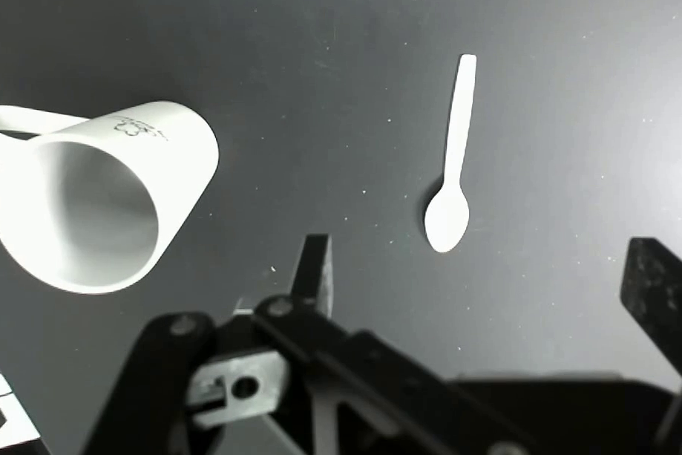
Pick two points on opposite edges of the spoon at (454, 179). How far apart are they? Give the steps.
True size ≈ 13.3 cm
Opposite edges: (440, 251), (475, 74)
Size in the image = √((475 − 440)² + (251 − 74)²) = 180 px
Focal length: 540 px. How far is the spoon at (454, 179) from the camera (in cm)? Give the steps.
Depth = focal length × true size / size in the image = 540 × 13.3 / 180 = 39.9 cm
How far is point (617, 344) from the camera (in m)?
0.45
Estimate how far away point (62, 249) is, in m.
0.30
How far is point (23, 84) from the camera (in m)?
0.37
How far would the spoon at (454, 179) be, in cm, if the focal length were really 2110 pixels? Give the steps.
Depth = focal length × true size / size in the image = 2110 × 13.3 / 180 = 155.9 cm
